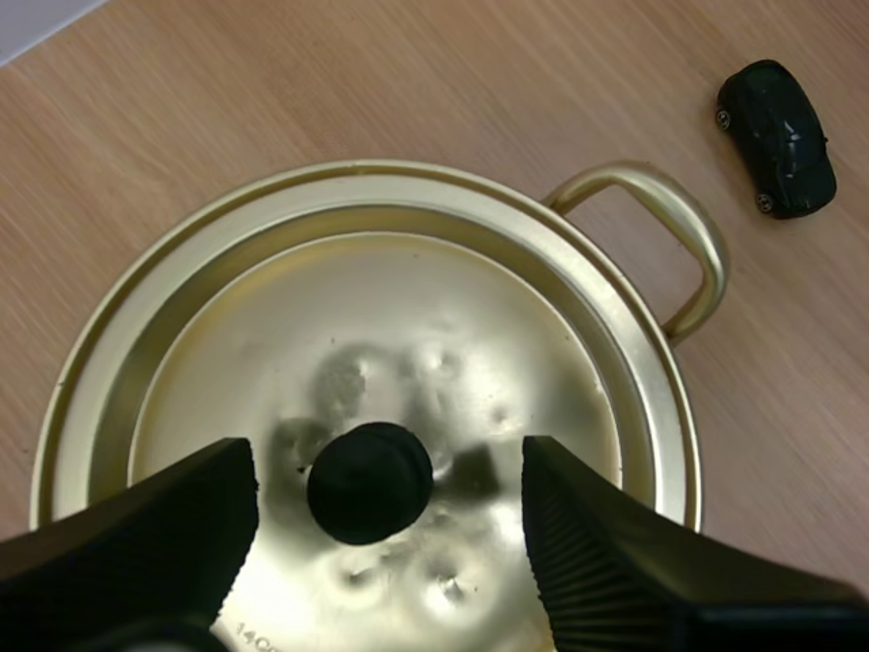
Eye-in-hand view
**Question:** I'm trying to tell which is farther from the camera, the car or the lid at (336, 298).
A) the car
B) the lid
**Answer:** A)

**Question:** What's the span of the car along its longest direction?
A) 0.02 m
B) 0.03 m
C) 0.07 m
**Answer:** C)

